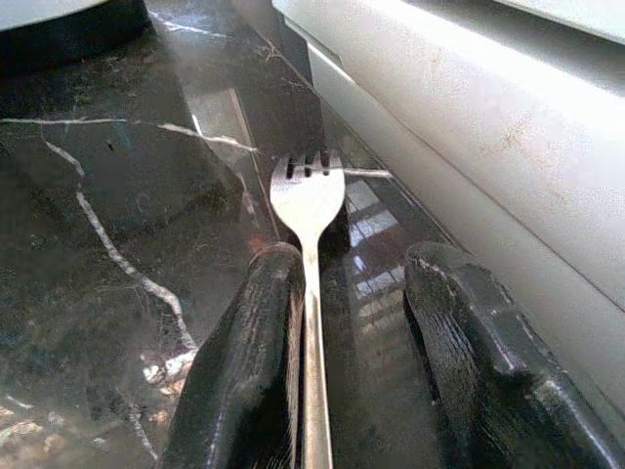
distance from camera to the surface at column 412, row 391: 3.5 in.
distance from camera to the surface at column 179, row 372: 4.1 in.
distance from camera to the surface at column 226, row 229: 5.5 in.
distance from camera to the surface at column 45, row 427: 3.9 in.
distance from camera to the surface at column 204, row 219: 5.7 in.
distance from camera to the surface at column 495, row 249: 7.2 in.
